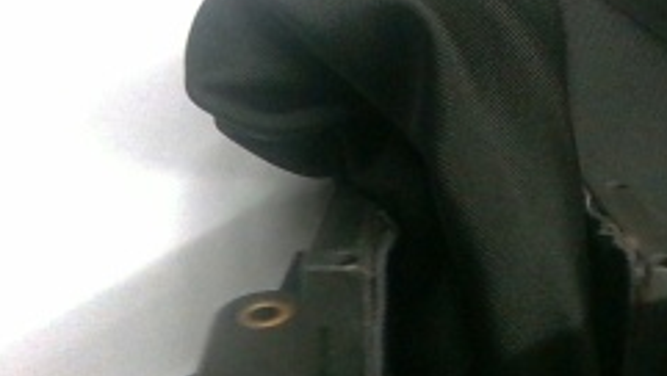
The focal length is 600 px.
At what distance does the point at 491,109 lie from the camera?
8.1cm

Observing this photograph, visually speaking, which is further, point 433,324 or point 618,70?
point 618,70

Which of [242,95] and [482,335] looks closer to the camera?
[482,335]

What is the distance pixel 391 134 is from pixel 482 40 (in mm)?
21

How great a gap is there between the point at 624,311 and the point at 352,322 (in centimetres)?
3.5

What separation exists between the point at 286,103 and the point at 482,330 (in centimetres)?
4.6

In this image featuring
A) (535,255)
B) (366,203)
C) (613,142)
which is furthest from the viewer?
(613,142)

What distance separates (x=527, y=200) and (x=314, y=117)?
3.7 centimetres

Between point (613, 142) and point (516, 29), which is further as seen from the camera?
point (613, 142)

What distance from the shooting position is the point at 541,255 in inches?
3.01

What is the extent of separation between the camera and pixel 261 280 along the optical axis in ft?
0.395

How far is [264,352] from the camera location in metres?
0.066

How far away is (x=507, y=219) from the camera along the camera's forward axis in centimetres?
7.7

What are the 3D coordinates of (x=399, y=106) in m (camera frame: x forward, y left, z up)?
(0.084, -0.010, 0.011)

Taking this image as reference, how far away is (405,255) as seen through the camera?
0.091 metres

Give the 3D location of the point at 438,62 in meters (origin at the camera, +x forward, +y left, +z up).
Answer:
(0.080, -0.014, 0.017)

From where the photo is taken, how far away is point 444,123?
0.080 meters

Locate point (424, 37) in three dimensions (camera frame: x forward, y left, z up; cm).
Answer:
(8.1, -1.3, 2.0)

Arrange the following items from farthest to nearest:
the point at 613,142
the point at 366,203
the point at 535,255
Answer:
the point at 613,142
the point at 366,203
the point at 535,255

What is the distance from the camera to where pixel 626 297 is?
0.234ft

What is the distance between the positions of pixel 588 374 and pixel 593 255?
0.017 metres

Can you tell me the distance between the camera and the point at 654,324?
0.069 m
